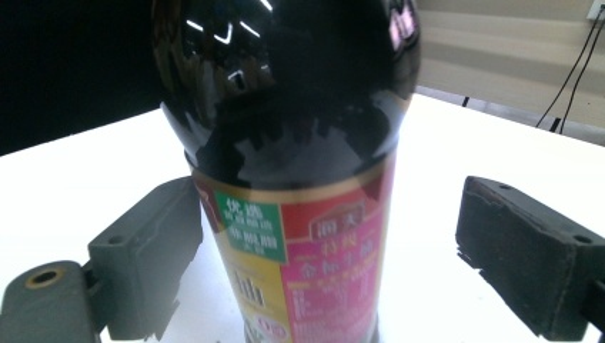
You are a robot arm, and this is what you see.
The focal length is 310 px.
Prompt: Has the point at 390,243 got more than 40 cm of space between it and the camera?
A. No B. Yes
Response: A. No

Prompt: Now determine: the point at 42,273 or the point at 604,235, which is farther from the camera?
A. the point at 42,273 B. the point at 604,235
Response: B. the point at 604,235

Prompt: If I'm looking through this camera, how far away is the point at 353,153?
A. 3.7 cm B. 11.8 cm C. 6.6 cm D. 2.1 cm
Response: C. 6.6 cm

Prompt: Checking: how far is the point at 313,149 from my camera right now?
A. 12.7 cm B. 6.2 cm C. 1.5 cm D. 3.1 cm
Response: B. 6.2 cm

